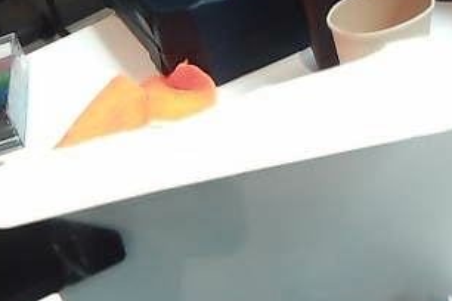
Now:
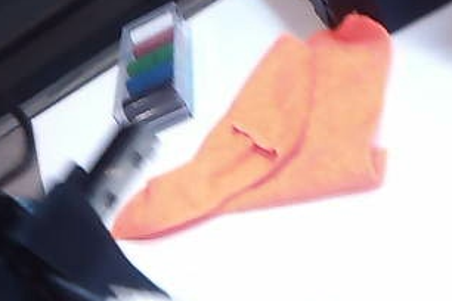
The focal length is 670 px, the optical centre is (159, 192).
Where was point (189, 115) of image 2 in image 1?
[21, 144]
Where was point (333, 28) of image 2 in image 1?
[165, 75]
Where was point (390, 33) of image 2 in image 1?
[217, 85]
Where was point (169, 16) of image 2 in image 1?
[8, 46]
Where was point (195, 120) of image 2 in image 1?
[26, 148]
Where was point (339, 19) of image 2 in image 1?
[171, 67]
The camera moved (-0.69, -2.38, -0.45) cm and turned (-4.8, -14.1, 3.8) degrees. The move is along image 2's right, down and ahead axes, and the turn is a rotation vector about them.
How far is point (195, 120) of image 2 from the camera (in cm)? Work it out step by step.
Same point in image 1: (26, 148)
Lens distortion: small
With the camera's turn undone = (26, 148) rotated by (4.8, 14.1, -3.8) degrees = (188, 96)
Shift in y = 96 - 120 = -24 px
Pixels from centre = 96 - 192 = -96 px
Depth = (focal length × move down - pixels from centre × move ahead) / shift = (670 × (-2.38) - (-96) × (-0.45)) / (-24) = (-1594.6 - 43.2) / (-24) = -1637.8 / (-24) = 68.2 cm
